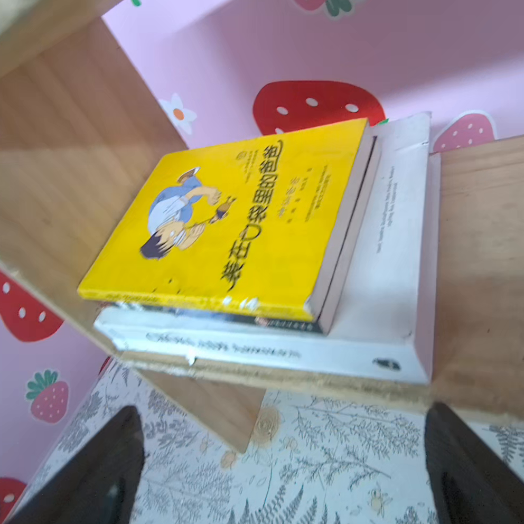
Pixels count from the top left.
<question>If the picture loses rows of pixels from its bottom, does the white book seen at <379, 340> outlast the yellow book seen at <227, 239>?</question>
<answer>no</answer>
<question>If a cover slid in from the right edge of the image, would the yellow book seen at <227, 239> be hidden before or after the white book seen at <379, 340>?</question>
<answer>after</answer>
